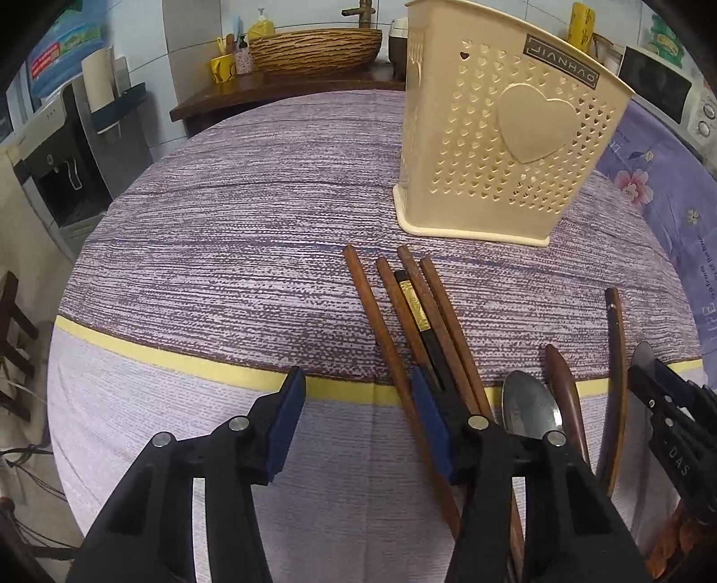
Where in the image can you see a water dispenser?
[58,165]

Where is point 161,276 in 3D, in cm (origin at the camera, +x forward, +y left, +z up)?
(15.9, 14.1, 1.8)

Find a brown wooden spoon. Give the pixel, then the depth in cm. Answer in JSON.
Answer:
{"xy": [564, 385], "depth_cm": 11.3}

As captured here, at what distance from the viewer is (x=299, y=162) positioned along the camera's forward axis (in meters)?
0.236

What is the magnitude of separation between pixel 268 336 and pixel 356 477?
8.3 cm

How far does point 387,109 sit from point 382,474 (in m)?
0.431

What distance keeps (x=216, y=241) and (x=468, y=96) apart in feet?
0.604

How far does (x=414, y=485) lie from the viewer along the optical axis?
10.1 centimetres

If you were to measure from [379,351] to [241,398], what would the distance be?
0.073 meters

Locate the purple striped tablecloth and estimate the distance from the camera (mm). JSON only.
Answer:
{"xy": [246, 224], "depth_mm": 186}

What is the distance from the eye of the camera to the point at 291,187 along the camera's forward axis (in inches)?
8.32

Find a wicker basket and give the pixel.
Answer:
[313, 49]

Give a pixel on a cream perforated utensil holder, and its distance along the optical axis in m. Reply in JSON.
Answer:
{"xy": [493, 134], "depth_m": 0.115}

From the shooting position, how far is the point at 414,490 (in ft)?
0.326

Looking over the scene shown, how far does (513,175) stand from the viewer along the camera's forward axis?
136 mm

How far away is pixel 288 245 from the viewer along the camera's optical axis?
6.90 inches

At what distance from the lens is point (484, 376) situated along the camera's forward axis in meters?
0.129

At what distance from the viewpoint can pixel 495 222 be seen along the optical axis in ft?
0.566

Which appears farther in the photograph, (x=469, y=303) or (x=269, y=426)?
(x=469, y=303)

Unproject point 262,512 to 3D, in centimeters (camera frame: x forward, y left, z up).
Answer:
(9.0, 4.3, -9.4)

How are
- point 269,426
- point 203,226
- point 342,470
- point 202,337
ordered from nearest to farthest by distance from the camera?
point 269,426, point 342,470, point 202,337, point 203,226

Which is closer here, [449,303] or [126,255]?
[449,303]
